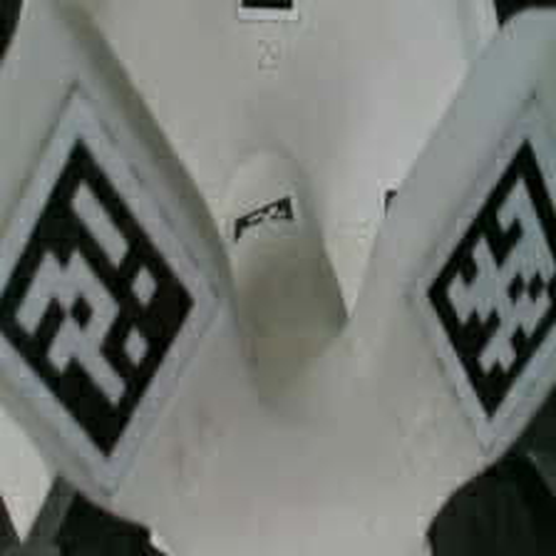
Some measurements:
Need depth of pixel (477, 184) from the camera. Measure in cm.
6.2 centimeters
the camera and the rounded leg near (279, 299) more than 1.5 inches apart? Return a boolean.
True
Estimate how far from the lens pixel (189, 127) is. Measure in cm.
16.3 centimeters
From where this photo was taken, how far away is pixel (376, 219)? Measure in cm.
17.7 centimeters
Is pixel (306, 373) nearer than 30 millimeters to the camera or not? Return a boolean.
False
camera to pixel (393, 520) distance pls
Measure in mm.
66 millimeters
